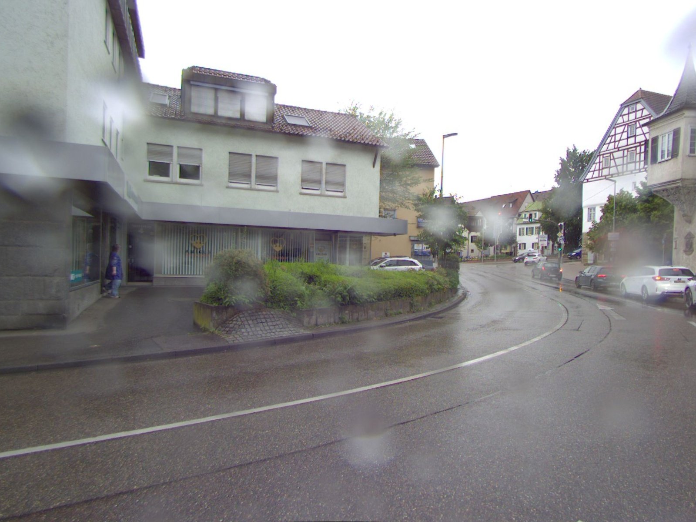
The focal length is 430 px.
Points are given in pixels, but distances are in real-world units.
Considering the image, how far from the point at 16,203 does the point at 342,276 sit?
7708 millimetres

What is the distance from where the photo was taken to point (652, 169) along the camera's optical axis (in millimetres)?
24583

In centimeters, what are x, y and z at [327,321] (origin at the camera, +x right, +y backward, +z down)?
(-52, -1056, 143)

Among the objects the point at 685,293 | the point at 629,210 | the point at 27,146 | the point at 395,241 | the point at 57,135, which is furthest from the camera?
the point at 629,210

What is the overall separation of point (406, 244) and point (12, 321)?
93.6 feet

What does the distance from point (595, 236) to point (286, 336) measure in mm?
42747

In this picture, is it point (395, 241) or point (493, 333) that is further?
point (395, 241)

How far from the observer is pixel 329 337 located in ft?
34.6

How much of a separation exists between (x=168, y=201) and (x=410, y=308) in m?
10.3

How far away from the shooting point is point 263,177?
19.1 meters

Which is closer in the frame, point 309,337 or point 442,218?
point 309,337

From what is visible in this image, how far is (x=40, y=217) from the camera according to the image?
27.6ft

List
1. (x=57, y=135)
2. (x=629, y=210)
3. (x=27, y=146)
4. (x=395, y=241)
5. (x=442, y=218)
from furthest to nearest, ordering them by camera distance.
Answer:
(x=629, y=210)
(x=395, y=241)
(x=442, y=218)
(x=57, y=135)
(x=27, y=146)

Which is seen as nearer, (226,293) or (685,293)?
(226,293)

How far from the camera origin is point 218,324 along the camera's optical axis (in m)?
8.97

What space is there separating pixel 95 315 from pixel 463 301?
12.6 metres

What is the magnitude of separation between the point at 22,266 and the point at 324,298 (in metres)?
6.56

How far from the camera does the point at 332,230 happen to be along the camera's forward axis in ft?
69.2

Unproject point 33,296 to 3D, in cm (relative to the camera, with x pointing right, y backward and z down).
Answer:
(-628, -840, 69)

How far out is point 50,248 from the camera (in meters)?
8.46

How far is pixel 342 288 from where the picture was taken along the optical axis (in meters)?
11.2

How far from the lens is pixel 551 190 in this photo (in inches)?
3001

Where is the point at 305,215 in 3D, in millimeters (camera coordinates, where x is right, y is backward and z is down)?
(-1894, -18848, -1944)
